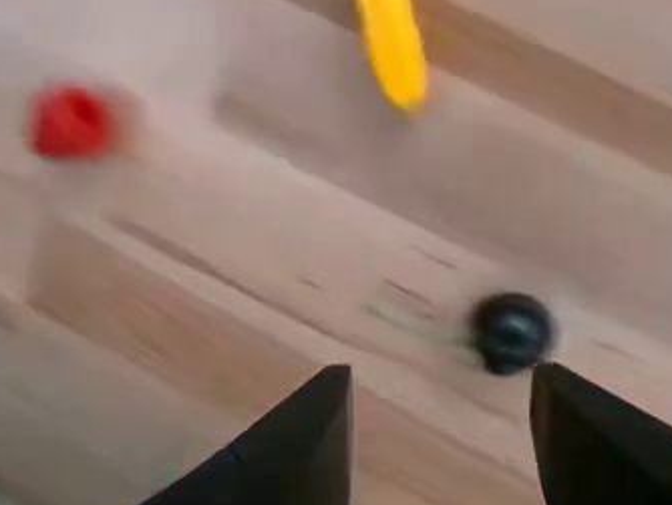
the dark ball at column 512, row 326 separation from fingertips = 7.5 cm
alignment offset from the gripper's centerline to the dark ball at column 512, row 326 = 2.4 cm right / 2.0 cm down
